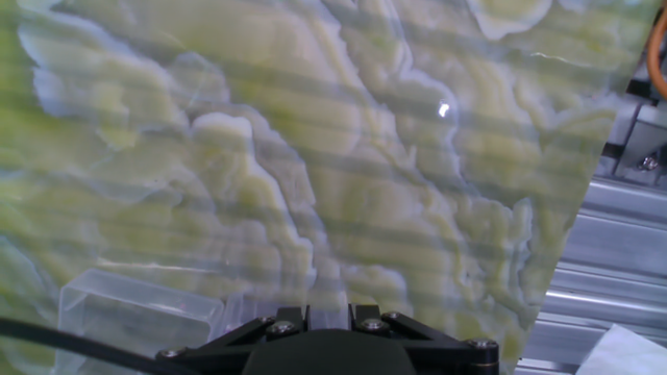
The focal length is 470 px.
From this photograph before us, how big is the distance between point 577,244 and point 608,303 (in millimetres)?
56

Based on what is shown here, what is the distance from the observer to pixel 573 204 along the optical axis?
300 millimetres

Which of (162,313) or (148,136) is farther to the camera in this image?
(162,313)

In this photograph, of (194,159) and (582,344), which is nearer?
(194,159)

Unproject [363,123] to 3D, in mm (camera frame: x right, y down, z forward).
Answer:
(15, -34, 269)

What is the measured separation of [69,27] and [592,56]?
0.284 m

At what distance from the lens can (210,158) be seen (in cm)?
26.6

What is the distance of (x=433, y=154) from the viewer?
0.279 meters

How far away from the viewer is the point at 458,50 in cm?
26.2

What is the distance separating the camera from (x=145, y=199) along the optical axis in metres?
0.269

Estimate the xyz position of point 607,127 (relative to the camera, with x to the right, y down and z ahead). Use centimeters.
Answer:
(16.4, -3.4, 28.6)

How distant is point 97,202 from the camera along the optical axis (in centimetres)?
26.6

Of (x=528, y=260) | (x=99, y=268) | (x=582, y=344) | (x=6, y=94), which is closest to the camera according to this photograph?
(x=6, y=94)

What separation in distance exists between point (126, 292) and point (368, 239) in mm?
149

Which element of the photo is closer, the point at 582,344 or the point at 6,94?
the point at 6,94

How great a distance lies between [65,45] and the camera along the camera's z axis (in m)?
0.240

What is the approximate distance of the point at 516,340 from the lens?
32.7 cm

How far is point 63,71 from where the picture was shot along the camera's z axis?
24.4 cm

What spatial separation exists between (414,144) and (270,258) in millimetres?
111

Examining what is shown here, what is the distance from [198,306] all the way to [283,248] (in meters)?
0.065

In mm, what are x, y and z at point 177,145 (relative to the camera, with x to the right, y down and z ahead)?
(-88, -21, 262)

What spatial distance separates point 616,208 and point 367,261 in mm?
165

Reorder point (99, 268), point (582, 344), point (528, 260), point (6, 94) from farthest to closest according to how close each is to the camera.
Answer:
point (582, 344) > point (528, 260) > point (99, 268) > point (6, 94)
